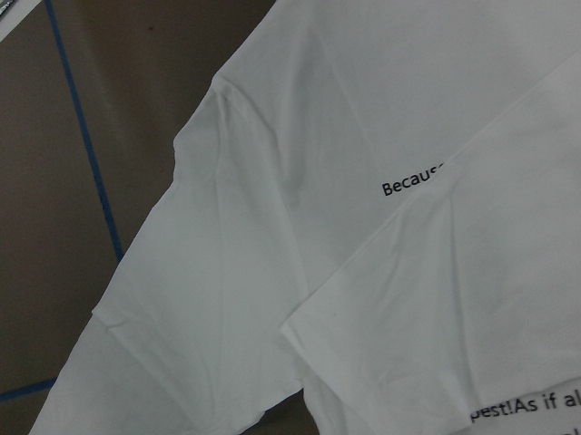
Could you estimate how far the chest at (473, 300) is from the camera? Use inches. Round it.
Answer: Somewhere near 11 inches.
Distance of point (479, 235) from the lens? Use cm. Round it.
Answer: 27 centimeters, roughly.
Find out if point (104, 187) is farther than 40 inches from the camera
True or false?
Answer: false
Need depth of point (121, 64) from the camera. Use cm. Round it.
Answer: Somewhere near 41 centimeters.
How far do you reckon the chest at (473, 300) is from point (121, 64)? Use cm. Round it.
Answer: About 37 centimeters apart.
